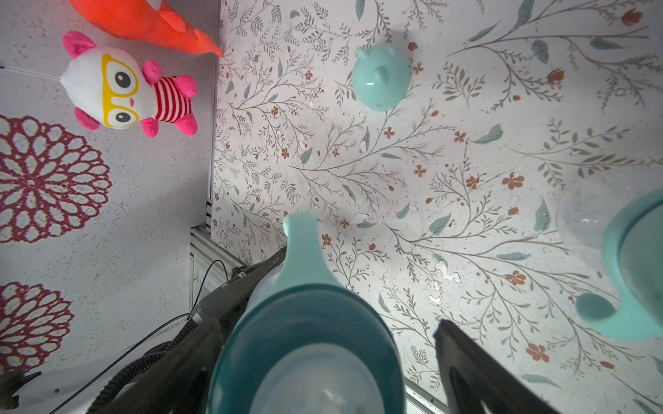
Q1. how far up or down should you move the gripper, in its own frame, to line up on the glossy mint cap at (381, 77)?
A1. 8.9 centimeters up.

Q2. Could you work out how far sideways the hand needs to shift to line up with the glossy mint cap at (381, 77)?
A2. 5.6 centimeters to the right.

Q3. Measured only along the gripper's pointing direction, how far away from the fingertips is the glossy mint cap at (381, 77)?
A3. 22.7 centimeters.

